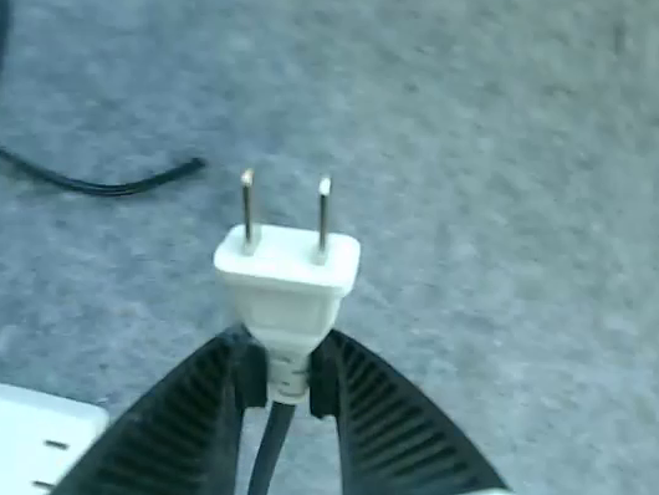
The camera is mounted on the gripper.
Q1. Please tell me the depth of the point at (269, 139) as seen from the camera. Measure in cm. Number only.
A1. 19.9

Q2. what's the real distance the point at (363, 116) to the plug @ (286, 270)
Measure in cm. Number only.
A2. 11.3

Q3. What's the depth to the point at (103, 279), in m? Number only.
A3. 0.192

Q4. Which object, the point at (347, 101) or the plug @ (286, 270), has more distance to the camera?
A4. point at (347, 101)

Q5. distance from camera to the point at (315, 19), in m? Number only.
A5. 0.201

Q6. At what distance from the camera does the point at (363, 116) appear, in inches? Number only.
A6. 8.0

